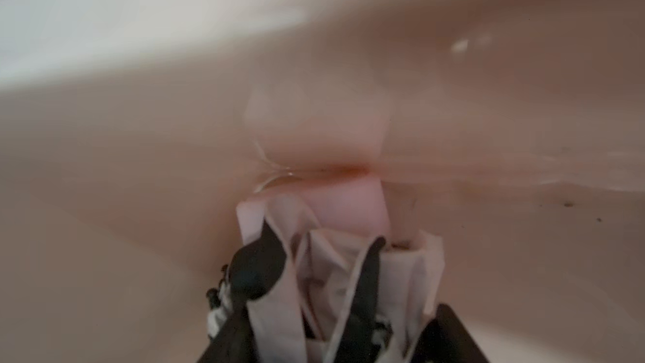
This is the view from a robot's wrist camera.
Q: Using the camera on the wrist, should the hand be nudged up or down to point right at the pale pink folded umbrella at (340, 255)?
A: up
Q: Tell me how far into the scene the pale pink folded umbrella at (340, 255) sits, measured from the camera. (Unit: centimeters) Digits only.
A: 8.7
